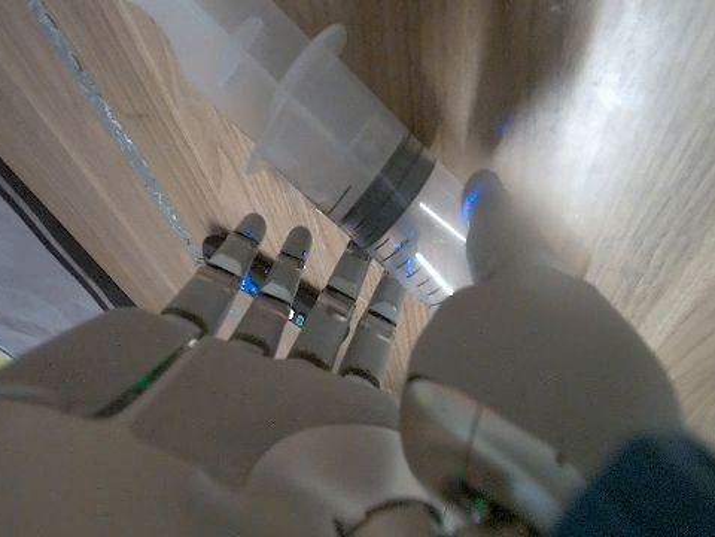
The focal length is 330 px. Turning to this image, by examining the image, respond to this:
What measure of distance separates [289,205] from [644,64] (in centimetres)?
17.5

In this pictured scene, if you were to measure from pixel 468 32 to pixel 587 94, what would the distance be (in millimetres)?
45

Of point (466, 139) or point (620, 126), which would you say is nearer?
point (620, 126)

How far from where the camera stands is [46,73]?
23.6 centimetres

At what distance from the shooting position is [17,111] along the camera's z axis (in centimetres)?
29.0

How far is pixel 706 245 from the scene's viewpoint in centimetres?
13.1

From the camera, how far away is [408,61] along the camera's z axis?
0.438ft

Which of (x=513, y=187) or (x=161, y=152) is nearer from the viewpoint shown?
(x=513, y=187)

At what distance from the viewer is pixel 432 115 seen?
142 millimetres

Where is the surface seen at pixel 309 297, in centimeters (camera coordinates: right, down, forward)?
(-4.0, 2.2, 27.0)

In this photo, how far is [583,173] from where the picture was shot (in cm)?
13.3

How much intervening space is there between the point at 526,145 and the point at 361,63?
74 millimetres

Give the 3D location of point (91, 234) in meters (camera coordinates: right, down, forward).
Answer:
(-0.329, -0.038, 0.409)

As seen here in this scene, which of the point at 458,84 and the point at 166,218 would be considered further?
the point at 166,218

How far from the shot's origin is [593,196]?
13.7cm

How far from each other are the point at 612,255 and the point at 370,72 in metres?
0.13

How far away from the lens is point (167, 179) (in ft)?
0.85

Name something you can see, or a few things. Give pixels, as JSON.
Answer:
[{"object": "syringe", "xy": [334, 111]}]
